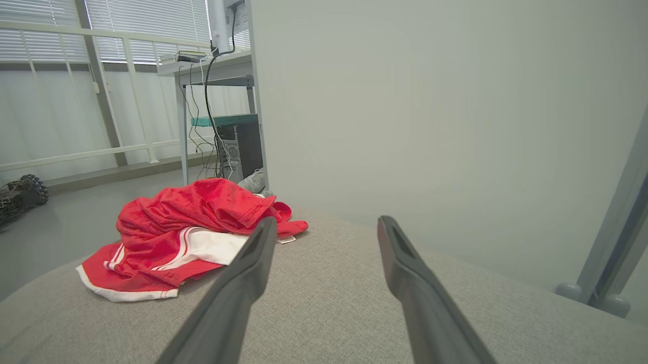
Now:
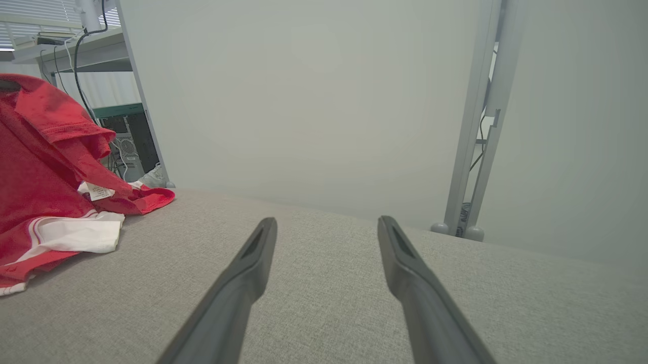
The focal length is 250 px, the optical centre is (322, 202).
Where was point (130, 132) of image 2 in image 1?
[237, 139]
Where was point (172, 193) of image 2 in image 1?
[289, 209]
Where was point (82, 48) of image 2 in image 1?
[213, 66]
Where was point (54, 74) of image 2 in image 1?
[186, 85]
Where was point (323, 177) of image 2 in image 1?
[428, 208]
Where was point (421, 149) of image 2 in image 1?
[561, 194]
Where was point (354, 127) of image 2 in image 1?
[475, 159]
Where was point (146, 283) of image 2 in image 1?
[287, 315]
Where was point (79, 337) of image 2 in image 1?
out of view
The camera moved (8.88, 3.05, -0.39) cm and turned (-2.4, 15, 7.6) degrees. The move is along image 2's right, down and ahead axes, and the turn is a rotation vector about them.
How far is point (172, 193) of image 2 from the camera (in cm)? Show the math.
Same point in image 1: (289, 209)
Lens distortion: small
Corrected for the turn = (289, 209) rotated by (2.4, -15, -7.6) degrees = (219, 208)
Disparity in x = 219 − 172 = 47 px
Pixels from centre = 219 − 322 = -103 px
Depth = (focal length × move right − pixels from centre × move ahead) ÷ disparity = (250 × 8.88 − (-103) × (-0.39)) ÷ 47 = (2220 − 40.17) ÷ 47 = 2179.83 ÷ 47 = 46.4 cm
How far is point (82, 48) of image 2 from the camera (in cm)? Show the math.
Same point in image 1: (213, 66)
Lens distortion: too large to triangulate
Estimated depth ≈ 90.3 cm
